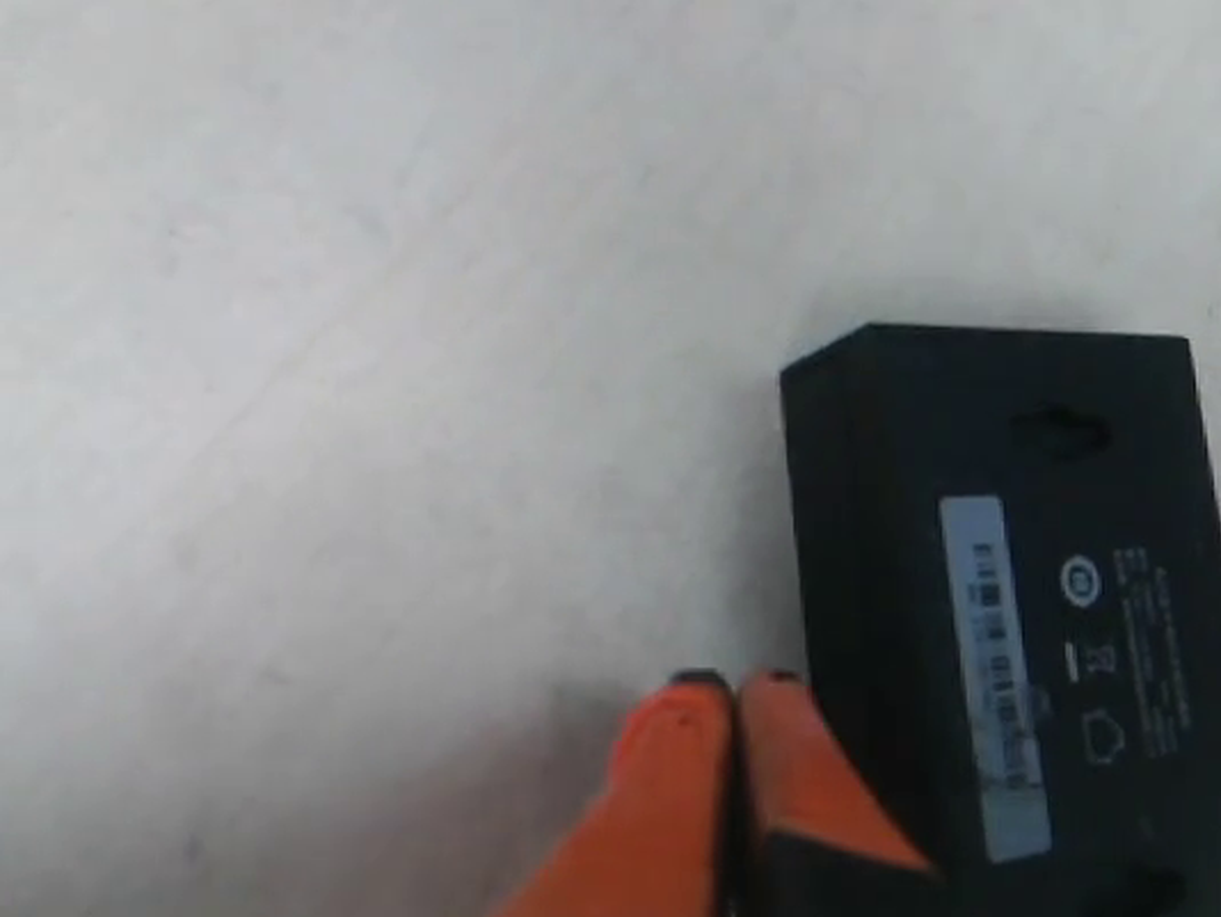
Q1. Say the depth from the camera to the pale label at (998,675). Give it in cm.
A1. about 11.9 centimetres

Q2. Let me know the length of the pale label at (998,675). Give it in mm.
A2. about 37 millimetres

